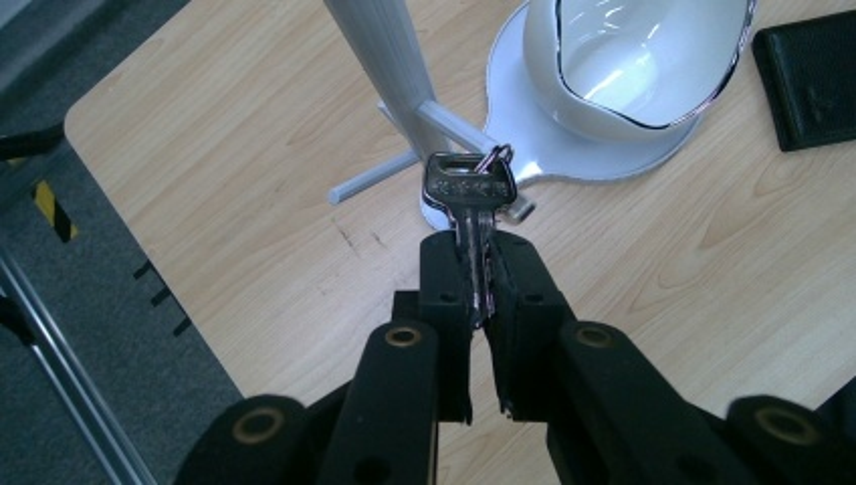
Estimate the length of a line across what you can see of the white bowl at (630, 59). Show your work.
Actual span ≈ 12.6 cm
Edges: (527, 70), (731, 70)
Apparent span = 731 − 527 = 204 px
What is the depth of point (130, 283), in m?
1.090
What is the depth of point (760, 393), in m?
0.306
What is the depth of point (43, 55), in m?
1.150
